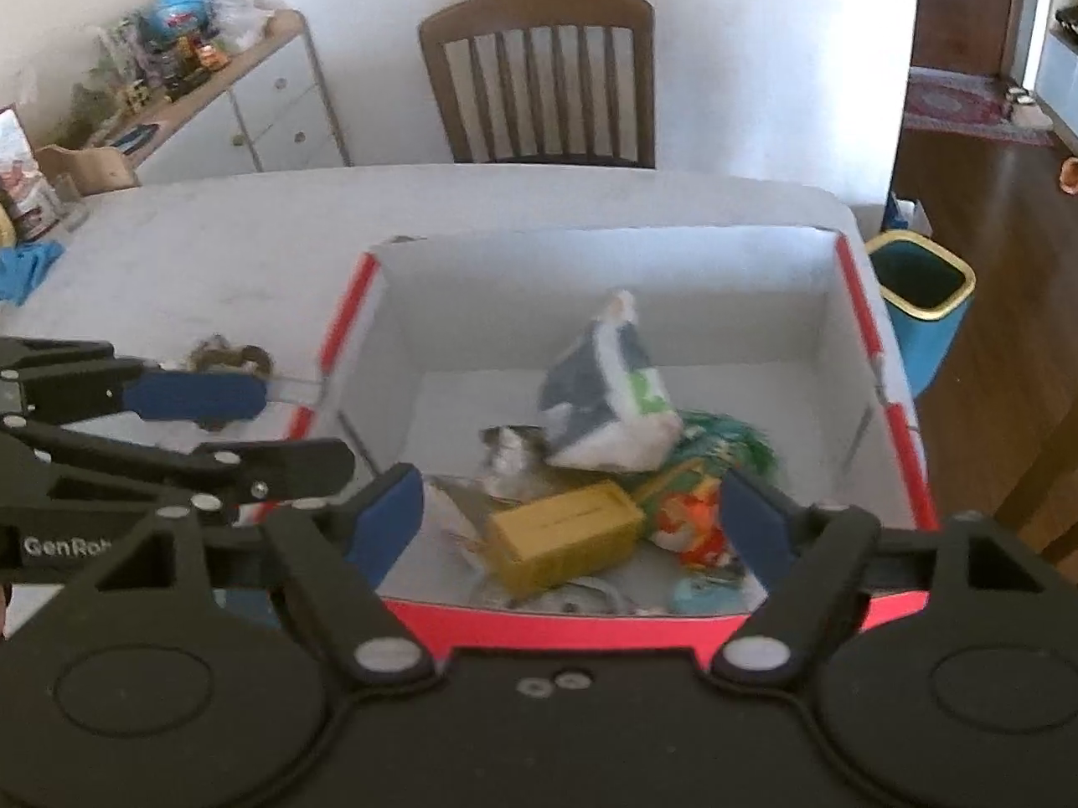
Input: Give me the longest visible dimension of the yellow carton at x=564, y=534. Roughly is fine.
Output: Around 8cm long.
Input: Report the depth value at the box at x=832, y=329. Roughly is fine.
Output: About 34cm.
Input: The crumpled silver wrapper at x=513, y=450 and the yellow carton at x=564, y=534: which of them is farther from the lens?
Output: the crumpled silver wrapper
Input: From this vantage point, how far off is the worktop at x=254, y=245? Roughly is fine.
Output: 59cm.
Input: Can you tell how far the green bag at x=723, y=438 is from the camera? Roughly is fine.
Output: Approximately 32cm.
